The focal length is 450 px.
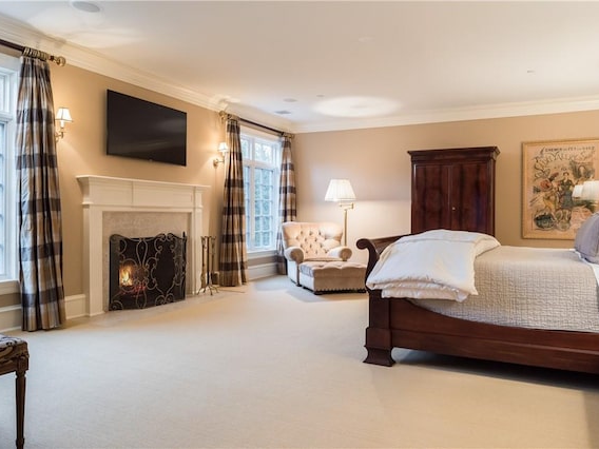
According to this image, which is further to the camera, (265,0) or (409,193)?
(409,193)

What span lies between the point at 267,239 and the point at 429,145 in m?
3.12

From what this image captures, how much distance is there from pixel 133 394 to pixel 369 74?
4.18m

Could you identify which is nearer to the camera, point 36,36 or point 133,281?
point 36,36

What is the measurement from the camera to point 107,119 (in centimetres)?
490

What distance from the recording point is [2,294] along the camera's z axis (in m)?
4.02

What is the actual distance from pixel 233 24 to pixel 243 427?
10.6 feet

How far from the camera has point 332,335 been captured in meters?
3.94

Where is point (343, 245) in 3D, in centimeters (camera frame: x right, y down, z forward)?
(74, 35, 767)

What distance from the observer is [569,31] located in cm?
398

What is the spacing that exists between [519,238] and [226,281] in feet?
14.2

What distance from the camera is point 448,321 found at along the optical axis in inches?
118

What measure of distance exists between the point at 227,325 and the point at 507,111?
5.13 m

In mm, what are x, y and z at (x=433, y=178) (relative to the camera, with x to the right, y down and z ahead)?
(1940, -661, 6508)

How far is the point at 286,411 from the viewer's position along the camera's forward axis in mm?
2396

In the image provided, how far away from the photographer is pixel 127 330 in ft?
13.4

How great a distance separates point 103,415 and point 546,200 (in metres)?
6.25

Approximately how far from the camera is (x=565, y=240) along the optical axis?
20.8 ft

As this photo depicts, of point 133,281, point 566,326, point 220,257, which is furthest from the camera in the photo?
point 220,257

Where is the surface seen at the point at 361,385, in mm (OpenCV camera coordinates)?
(379, 986, 2775)

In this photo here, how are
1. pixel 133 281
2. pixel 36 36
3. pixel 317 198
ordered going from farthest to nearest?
pixel 317 198 > pixel 133 281 > pixel 36 36

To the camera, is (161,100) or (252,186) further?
(252,186)

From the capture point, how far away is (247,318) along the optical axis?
4.54 m
